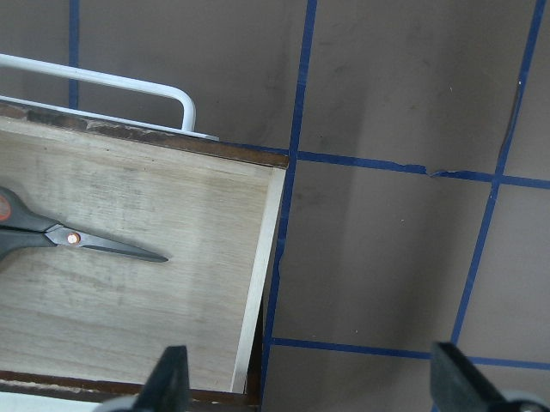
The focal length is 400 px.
Looking at this photo, is the spot at (229, 76) farther from the camera than the spot at (15, 112)? Answer yes or no. Answer: Yes.
Of the spot at (242, 69) and the spot at (247, 212), which is a longer way from the camera? Answer: spot at (242, 69)
how far away is the spot at (308, 193) from the camera in this shot
Measure in cm. Roughly is fine. Number only. Answer: 46
How far back from the lens is the spot at (43, 357) in cm? Roughly is fine. Number only. Answer: 35
